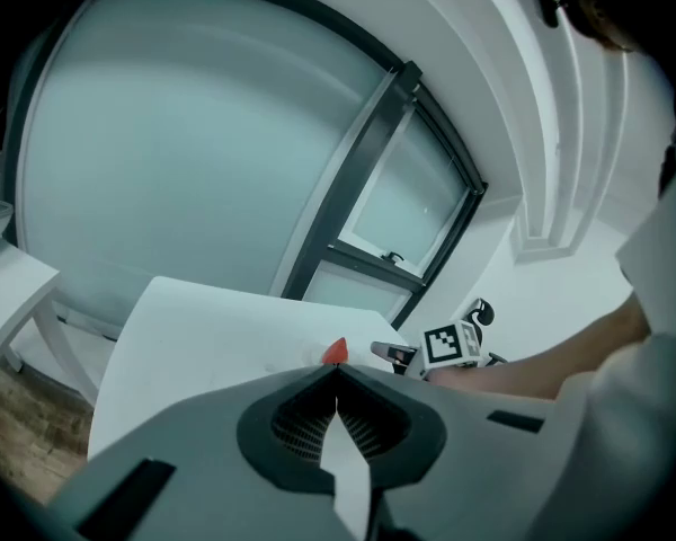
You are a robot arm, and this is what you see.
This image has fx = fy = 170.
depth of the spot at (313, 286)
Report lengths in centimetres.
85.1 centimetres.
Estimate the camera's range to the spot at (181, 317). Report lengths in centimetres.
25.4 centimetres.
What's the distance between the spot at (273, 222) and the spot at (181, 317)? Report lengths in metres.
0.480 metres.
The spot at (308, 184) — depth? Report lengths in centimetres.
61.9 centimetres.
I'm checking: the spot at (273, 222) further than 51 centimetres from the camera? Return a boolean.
True
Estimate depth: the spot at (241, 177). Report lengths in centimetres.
51.8 centimetres.
